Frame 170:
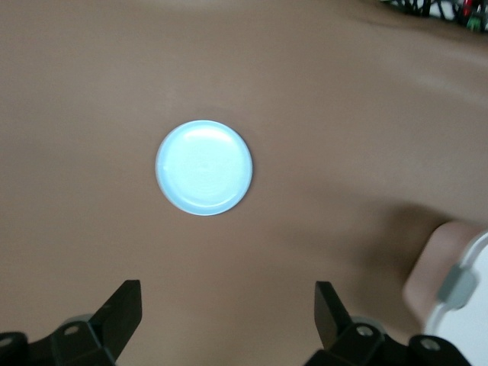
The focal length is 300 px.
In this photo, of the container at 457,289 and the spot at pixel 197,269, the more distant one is the spot at pixel 197,269.
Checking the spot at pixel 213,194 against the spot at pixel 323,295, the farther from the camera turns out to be the spot at pixel 213,194.
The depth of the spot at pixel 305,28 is 54.6 centimetres.
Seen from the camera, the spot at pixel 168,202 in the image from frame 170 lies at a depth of 60.3 centimetres.
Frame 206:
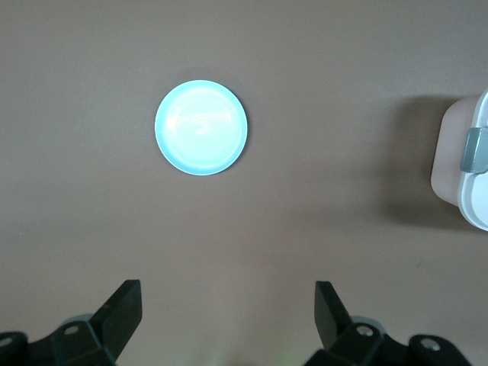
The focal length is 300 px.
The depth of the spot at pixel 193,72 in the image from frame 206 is 58.0 centimetres.
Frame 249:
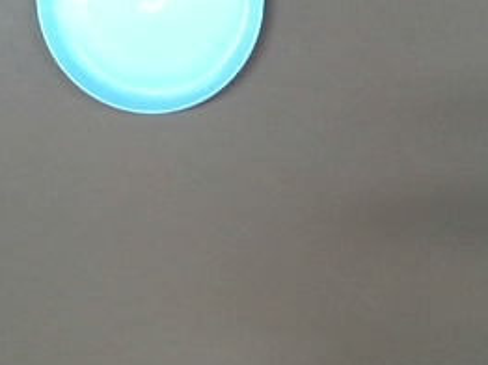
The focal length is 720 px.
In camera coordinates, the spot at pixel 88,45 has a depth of 59.5 centimetres.
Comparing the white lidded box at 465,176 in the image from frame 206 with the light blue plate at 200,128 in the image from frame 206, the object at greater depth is the light blue plate.
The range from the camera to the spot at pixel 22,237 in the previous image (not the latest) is 66.3 centimetres.
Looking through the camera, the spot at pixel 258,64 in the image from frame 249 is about 59.5 centimetres away.
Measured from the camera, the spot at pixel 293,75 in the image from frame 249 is 59.5 centimetres away.
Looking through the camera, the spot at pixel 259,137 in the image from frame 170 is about 57.6 centimetres away.
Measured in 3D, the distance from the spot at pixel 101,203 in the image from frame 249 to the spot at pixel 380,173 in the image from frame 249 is 24.1 centimetres.
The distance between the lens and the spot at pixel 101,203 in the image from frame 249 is 63.0 centimetres.
